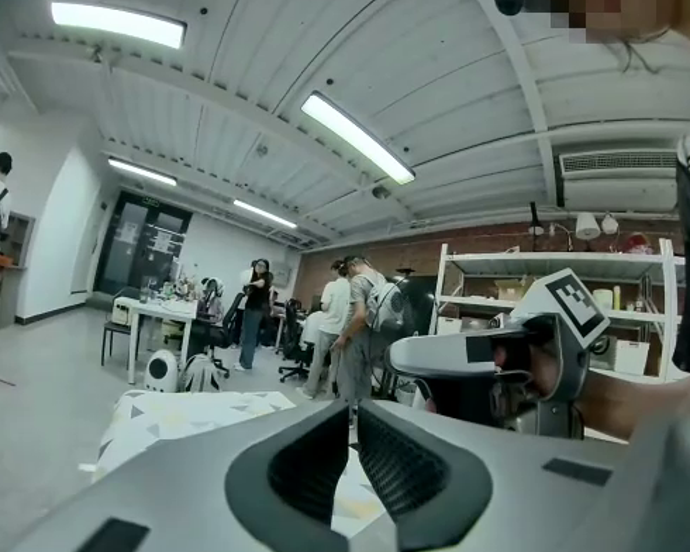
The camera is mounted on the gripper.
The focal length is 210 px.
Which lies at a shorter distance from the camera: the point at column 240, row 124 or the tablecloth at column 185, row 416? The tablecloth at column 185, row 416.
